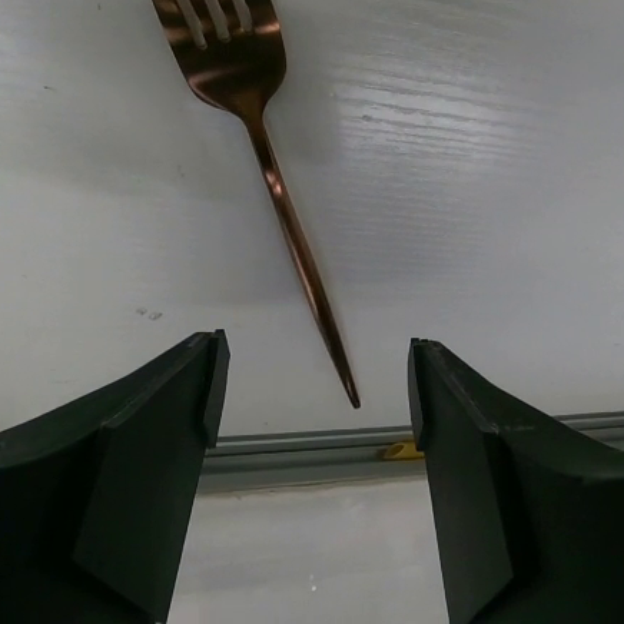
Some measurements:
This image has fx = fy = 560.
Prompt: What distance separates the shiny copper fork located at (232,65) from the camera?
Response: 5.4 in

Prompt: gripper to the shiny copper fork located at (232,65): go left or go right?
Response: Left

